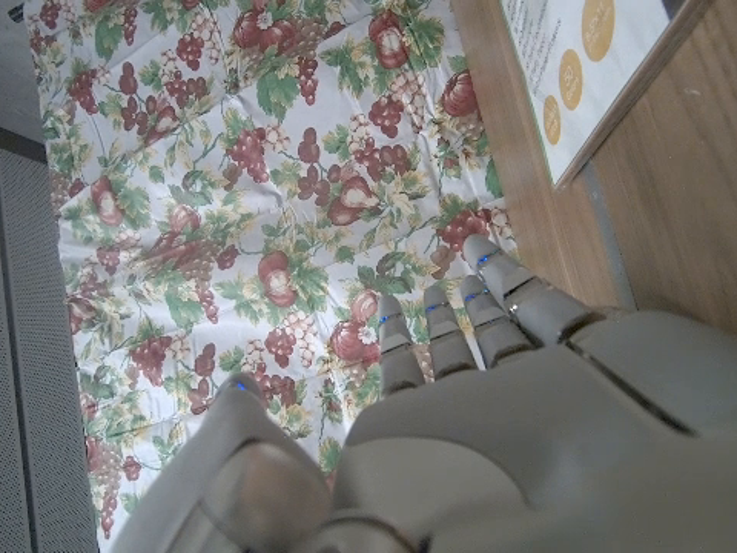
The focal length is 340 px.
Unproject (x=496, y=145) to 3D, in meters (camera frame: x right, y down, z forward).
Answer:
(0.174, -0.163, 0.473)

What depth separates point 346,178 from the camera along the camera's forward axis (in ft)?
1.86

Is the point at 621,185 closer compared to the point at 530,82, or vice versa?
the point at 621,185

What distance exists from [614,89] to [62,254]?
85.1cm

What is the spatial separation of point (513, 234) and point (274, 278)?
15.04 inches

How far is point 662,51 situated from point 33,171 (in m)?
1.74

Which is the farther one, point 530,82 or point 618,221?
point 530,82

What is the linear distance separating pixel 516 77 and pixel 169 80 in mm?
625

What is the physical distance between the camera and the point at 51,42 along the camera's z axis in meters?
0.72

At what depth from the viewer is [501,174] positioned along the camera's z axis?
0.49 metres

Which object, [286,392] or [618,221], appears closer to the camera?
[618,221]

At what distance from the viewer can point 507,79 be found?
0.37m

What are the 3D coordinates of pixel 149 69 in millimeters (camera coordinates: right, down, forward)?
(-420, -363, 660)

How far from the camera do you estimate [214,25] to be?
63.5cm

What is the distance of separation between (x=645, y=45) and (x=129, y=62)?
0.84 metres

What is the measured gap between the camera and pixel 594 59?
0.18m

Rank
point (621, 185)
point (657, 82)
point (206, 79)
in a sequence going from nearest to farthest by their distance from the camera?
1. point (657, 82)
2. point (621, 185)
3. point (206, 79)

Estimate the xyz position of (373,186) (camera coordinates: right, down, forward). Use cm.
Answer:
(0.9, -13.3, 55.8)

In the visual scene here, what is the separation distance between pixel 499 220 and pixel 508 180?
0.07 meters

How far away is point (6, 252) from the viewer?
1.09m

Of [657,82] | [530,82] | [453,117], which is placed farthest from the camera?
[453,117]

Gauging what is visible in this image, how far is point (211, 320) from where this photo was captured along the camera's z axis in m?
0.58

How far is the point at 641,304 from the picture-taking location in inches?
8.44
